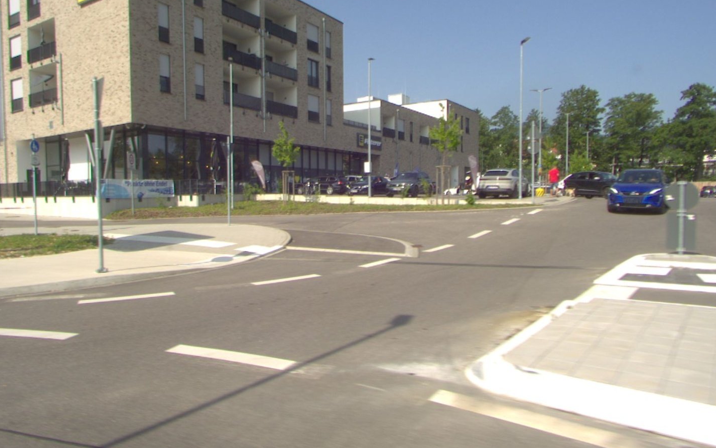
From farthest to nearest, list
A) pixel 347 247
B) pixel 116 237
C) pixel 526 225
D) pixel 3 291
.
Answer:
pixel 526 225
pixel 116 237
pixel 347 247
pixel 3 291

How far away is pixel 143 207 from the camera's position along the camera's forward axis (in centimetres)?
2732

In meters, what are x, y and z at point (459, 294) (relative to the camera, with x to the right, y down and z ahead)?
(1.63, 1.09, 8.15)

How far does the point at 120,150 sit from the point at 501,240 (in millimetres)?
32037

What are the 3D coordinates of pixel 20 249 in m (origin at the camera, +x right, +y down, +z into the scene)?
(-9.27, 0.68, 12.98)

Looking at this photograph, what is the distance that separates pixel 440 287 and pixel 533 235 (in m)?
8.26

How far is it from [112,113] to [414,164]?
40.9 m

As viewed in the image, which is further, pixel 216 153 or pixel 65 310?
pixel 216 153

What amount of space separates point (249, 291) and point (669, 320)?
5.88 m

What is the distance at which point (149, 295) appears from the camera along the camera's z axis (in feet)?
26.6

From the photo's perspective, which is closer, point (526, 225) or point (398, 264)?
point (398, 264)

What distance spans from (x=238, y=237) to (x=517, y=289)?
9.63 meters

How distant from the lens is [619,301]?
6.76 m

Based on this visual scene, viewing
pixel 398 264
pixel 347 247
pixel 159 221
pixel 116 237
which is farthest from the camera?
pixel 159 221

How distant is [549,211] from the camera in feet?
69.8

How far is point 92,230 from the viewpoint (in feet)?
56.9

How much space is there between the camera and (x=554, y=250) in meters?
13.0

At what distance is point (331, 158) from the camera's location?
5124 centimetres

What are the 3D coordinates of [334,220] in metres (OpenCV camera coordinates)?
(-1.05, -0.14, 21.67)

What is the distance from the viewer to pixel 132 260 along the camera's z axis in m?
11.5

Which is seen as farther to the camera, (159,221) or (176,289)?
(159,221)

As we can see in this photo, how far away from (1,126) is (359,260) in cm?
871

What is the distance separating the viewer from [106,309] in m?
7.08
